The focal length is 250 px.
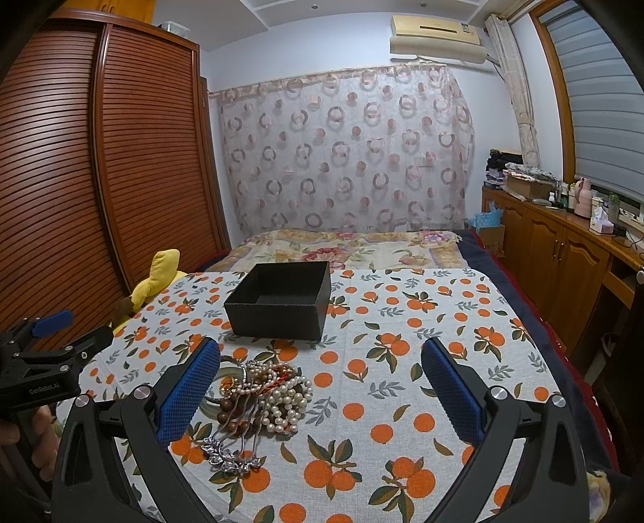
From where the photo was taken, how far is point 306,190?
217.4cm

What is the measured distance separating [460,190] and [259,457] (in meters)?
2.313

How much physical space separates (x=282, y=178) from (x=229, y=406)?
7.222 ft

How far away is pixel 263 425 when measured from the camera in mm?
205

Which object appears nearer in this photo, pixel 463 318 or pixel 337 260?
pixel 463 318

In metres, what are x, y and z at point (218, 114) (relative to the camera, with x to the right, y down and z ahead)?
(-1.007, -1.552, 1.938)

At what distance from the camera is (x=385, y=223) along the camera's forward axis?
2182 millimetres

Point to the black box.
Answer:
[282, 302]

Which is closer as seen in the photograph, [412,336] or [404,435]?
[404,435]

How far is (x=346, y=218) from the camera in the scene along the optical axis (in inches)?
87.64

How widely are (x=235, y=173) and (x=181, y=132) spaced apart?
120.7 cm

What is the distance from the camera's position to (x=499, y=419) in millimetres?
47

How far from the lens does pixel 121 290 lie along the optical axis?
0.756 metres

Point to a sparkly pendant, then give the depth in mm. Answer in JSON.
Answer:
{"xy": [232, 461], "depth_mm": 165}

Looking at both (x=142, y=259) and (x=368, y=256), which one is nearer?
(x=142, y=259)

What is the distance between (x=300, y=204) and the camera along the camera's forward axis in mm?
2240

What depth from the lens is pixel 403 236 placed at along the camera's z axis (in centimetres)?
142.8

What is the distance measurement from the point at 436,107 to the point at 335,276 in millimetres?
2060

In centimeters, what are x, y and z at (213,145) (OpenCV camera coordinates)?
(-103.3, -122.4, 201.4)
